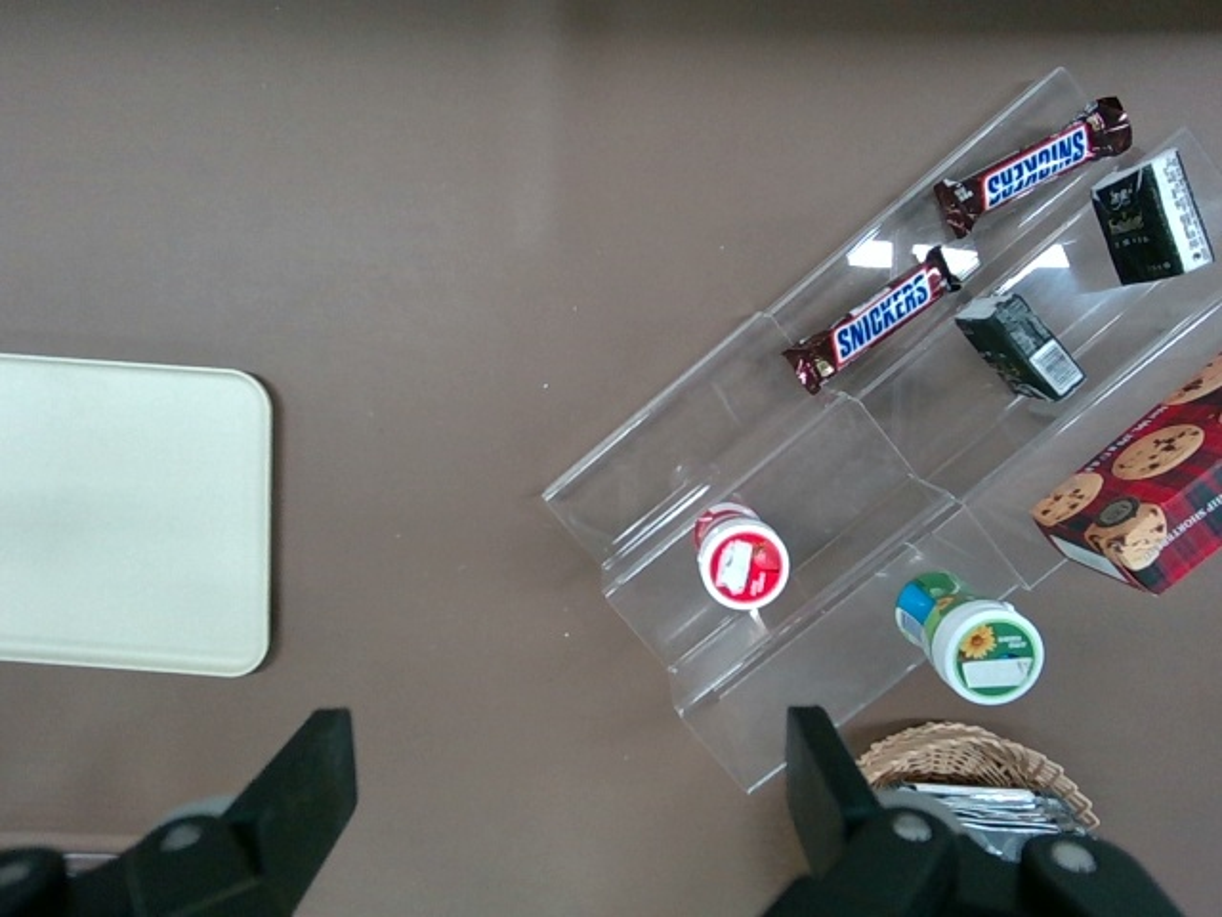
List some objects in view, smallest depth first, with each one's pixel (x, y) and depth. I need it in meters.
1. white green lidded jar: [988, 652]; 0.373 m
2. white green lidded jar: [743, 564]; 0.412 m
3. chocolate bar: [1007, 331]; 0.483 m
4. chocolate bar: [821, 356]; 0.521 m
5. wicker basket: [934, 751]; 0.595 m
6. clear plastic display rack: [917, 457]; 0.598 m

